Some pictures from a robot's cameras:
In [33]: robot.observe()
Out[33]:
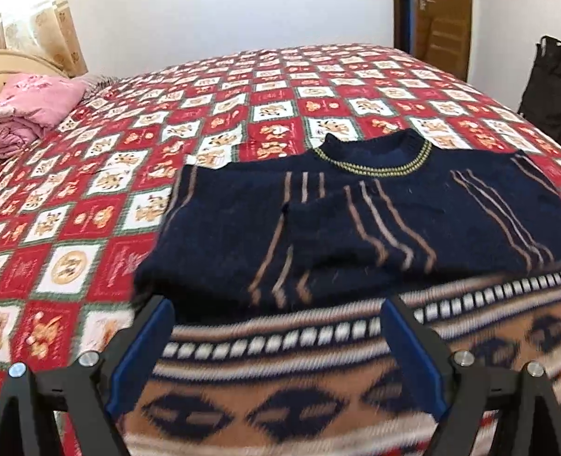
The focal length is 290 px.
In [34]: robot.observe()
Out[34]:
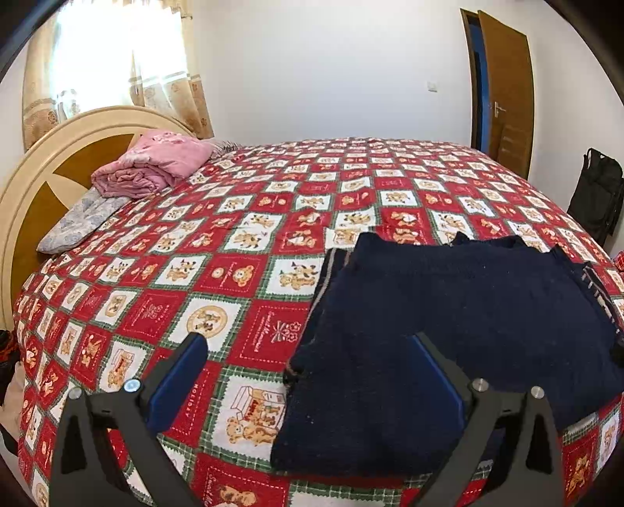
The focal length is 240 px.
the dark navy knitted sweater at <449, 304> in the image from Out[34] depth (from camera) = 0.20m
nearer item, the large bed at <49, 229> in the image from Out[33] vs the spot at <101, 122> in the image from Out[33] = The large bed at <49, 229> in the image from Out[33]
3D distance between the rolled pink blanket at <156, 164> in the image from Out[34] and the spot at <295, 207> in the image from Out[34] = 0.70m
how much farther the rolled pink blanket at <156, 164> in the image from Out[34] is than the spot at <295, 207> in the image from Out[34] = 0.28m
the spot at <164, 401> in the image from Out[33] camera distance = 0.15m
